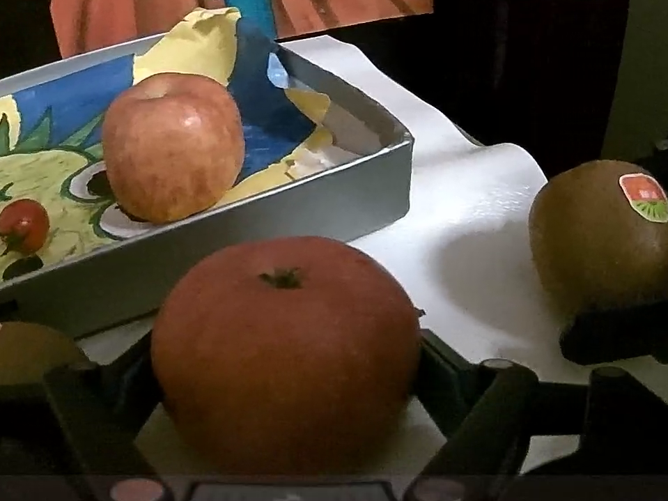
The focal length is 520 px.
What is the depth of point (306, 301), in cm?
11.8
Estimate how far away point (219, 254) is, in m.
0.138
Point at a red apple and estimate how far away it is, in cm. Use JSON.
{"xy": [173, 144], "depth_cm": 20.3}
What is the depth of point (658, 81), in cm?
56.2
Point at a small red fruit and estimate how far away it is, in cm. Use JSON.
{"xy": [23, 222], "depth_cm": 20.9}
